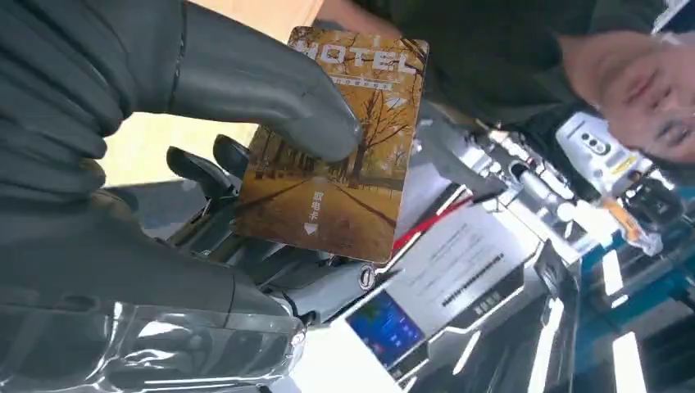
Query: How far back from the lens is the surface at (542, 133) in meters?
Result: About 1.67 m
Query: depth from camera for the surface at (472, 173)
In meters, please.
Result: About 3.10 m
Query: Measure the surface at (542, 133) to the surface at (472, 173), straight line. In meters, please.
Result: About 1.44 m
